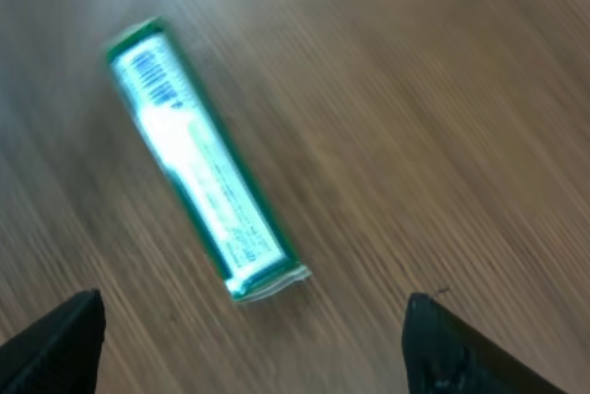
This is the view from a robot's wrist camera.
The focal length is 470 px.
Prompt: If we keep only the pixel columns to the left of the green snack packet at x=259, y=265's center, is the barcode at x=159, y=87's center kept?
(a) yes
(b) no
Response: (a)

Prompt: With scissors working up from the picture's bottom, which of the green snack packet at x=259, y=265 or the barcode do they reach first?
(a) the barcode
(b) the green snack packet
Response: (b)

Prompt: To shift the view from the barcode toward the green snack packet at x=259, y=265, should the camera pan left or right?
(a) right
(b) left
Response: (a)

